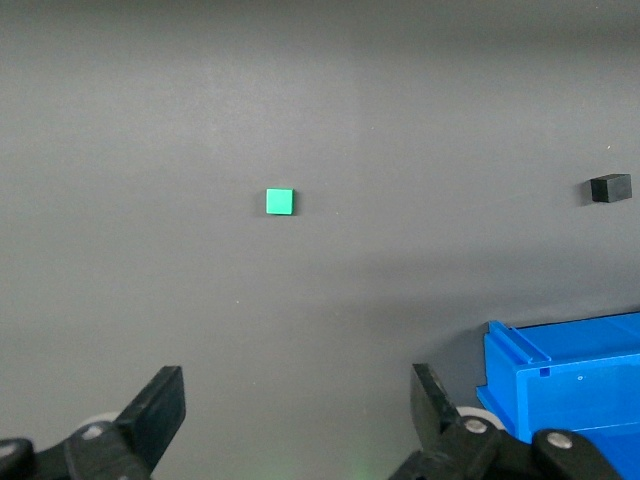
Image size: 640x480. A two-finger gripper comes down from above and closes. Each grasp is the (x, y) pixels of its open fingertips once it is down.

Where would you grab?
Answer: [[263, 200], [300, 200]]

